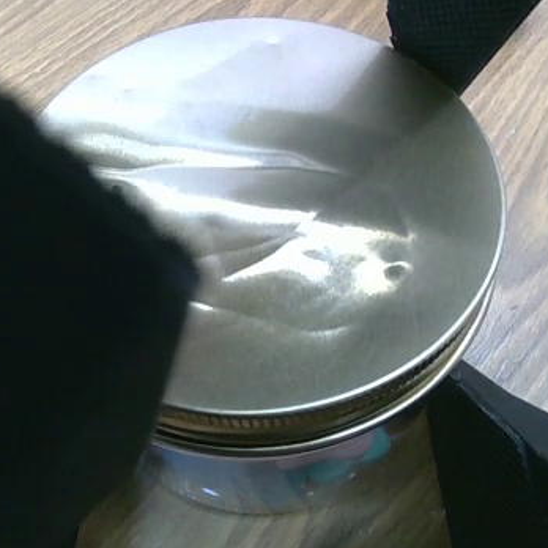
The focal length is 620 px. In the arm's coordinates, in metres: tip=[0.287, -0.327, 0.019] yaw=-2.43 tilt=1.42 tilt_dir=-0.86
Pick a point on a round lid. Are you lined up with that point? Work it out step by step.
Round lid: pixel (325, 178)
Spot straight below the gripper: (266, 346)
Error right in the picture ≈ 0.011 m
Error up in the picture ≈ 0.001 m
Picture right, in the arm's axes = (cos(yaw), sin(yaw)) = (cos(-2.43), sin(-2.43)) = (-0.757, -0.653)
Picture up, in the arm's axes = (-sin(yaw), cos(yaw)) = (0.653, -0.757)
Move = error right · picture right + error up · picture up = 0.011 · (-0.757, -0.653) + 0.001 · (0.653, -0.757) = (-0.008, -0.008) m
Goal = tip + move = (0.287, -0.327) + (-0.008, -0.008) = (0.279, -0.335) m
Distance to move = √((-0.008)² + (-0.008)²) = 0.011 m
Lined up (within 0.02 m)? 0.011 < 0.02, so yes
